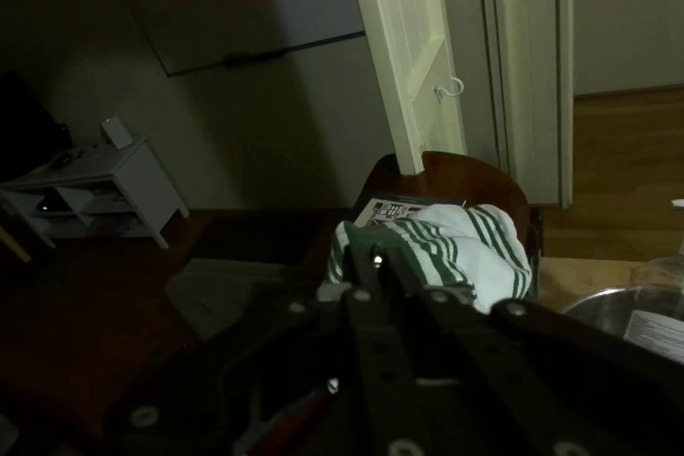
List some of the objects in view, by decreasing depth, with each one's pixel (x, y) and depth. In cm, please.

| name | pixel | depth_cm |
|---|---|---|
| white speaker | [114, 128] | 276.0 |
| book | [373, 208] | 78.2 |
| white door | [409, 44] | 77.3 |

